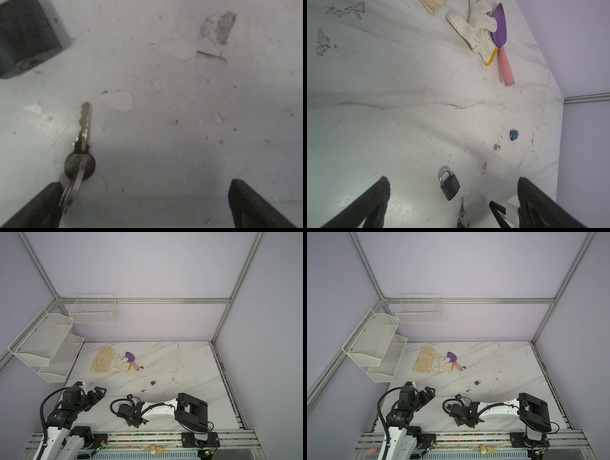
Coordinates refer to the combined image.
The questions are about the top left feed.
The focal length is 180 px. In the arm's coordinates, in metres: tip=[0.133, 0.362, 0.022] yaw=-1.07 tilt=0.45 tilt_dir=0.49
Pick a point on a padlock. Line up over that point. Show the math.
Padlock: pixel (16, 34)
Going straight down, the gripper lands at: (143, 183)
Error right in the picture ≈ -0.059 m
Error up in the picture ≈ 0.075 m
Picture right, in the arm's axes = (cos(yaw), sin(yaw)) = (cos(-1.07), sin(-1.07)) = (0.480, -0.877)
Picture up, in the arm's axes = (-sin(yaw), cos(yaw)) = (0.877, 0.480)
Move = error right × picture right + error up × picture up = -0.059 × (0.480, -0.877) + 0.075 × (0.877, 0.480) = (0.037, 0.088) m
New position = tip + move = (0.133, 0.362) + (0.037, 0.088) = (0.170, 0.450) m
Distance to move = √(0.037² + 0.088²) = 0.095 m
Lined up before moving (within 0.02 m)? 0.095 ≥ 0.02, so no
